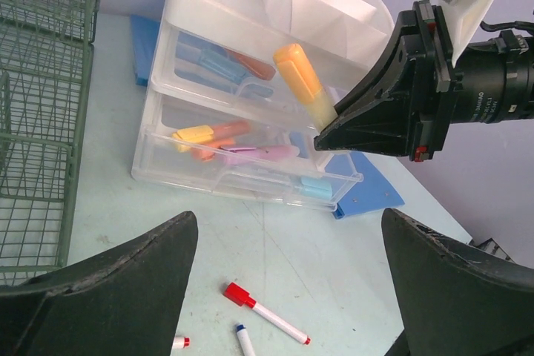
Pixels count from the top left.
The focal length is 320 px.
Which direction, right or left as seen in the image, should the yellow highlighter at x=294, y=66 be nudged to get it farther from the orange highlighter at x=204, y=133?
Answer: right
If the yellow highlighter at x=294, y=66 started tipping sideways toward the orange highlighter at x=204, y=133, which side of the yellow highlighter at x=294, y=66, right or left as the camera sees it, would need a brace?
Answer: left
If a flash went off at the camera, which object would its light reach first, the yellow highlighter at x=294, y=66 or the orange highlighter at x=204, y=133?
Answer: the yellow highlighter
If I tell someone to run a cable straight from the camera to one object, which needs less cable, the orange highlighter at x=204, y=133 or the yellow highlighter at x=294, y=66?
Answer: the yellow highlighter
